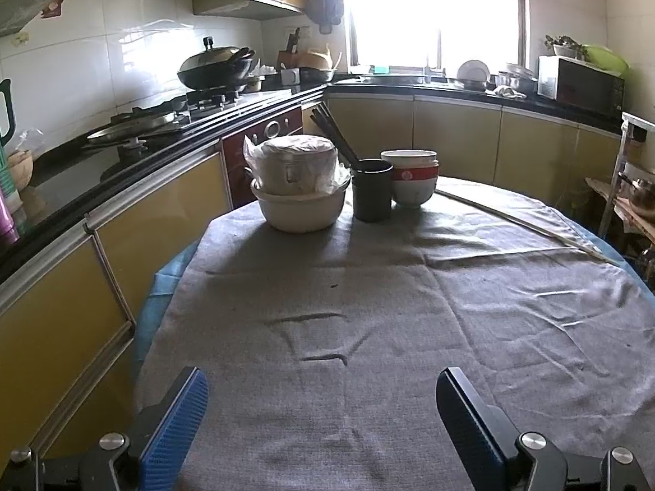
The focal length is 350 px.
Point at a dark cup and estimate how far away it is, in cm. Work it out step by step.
Location: (371, 184)
Edges: (353, 190), (391, 190)
Span in the image = 391 - 353 = 38 px
Actual span ≈ 7.1 cm
Distance from the camera = focal length * actual span / span in the image = 350 * 7.1 / 38 = 65.4 cm
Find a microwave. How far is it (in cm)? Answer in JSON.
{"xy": [567, 80], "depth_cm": 119.7}
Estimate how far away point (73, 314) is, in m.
0.450
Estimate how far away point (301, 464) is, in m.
0.277
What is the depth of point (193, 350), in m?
0.396
